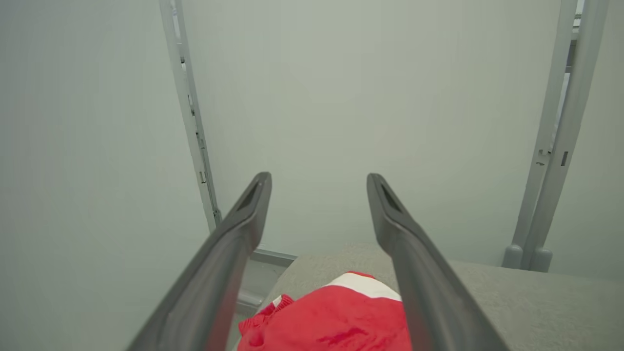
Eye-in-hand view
<question>Okay, point (525, 39) versus point (540, 257): which one's closer to the camera?
A. point (525, 39)
B. point (540, 257)</question>
<answer>A.</answer>
<question>Would point (571, 225) be more than 30 centimetres from the camera in this shot?
A. Yes
B. No</question>
<answer>A.</answer>
<question>How do point (499, 308) and point (486, 276) compare, which is closer to the camera?
A. point (486, 276)
B. point (499, 308)</question>
<answer>B.</answer>
<question>Where along the depth axis is point (220, 335), counting from the camera?
A. 10.0 centimetres
B. 6.0 centimetres</question>
<answer>B.</answer>
<question>How far into the scene is point (154, 90), counting from the camera?
A. 50.6 centimetres
B. 75.3 centimetres
C. 112.1 centimetres</question>
<answer>A.</answer>
<question>Calculate the distance from point (571, 225) to point (486, 276).
A. 19.1 centimetres
B. 41.3 centimetres
C. 89.3 centimetres
D. 8.9 centimetres</question>
<answer>B.</answer>
<question>How far is point (220, 335) located from point (154, 90)?
A. 58.9 centimetres
B. 23.2 centimetres
C. 14.5 centimetres
D. 37.0 centimetres</question>
<answer>A.</answer>
